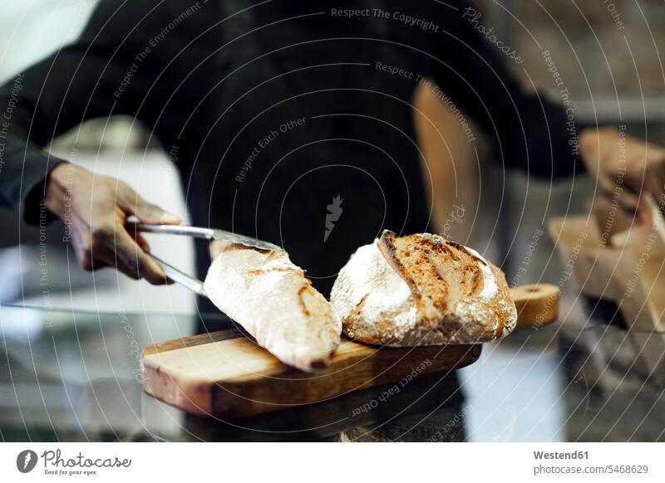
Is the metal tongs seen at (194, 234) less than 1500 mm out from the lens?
Yes
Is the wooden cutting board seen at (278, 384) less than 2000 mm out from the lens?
Yes
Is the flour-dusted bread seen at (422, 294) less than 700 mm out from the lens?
No
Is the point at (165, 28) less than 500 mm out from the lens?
No
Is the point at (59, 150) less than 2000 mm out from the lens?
Yes
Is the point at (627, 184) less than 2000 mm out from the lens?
Yes
